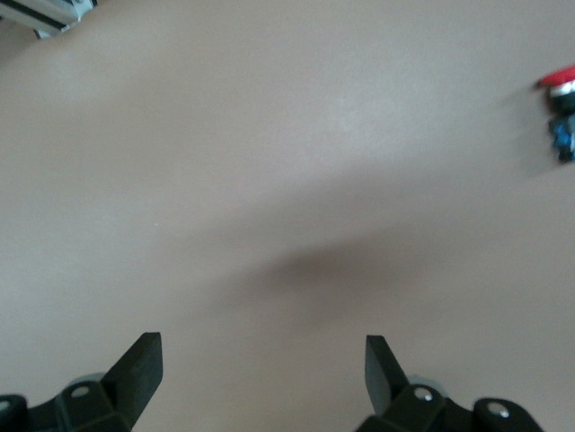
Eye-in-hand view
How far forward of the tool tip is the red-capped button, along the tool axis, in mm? 137mm
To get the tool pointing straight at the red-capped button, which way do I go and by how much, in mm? 235mm to the right, 160mm up
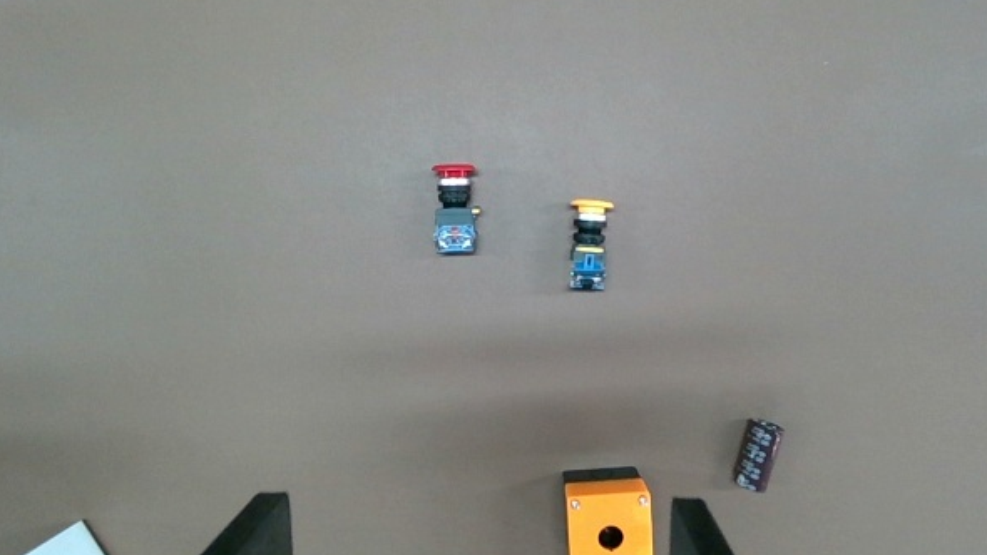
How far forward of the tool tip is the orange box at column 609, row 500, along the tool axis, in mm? 374mm
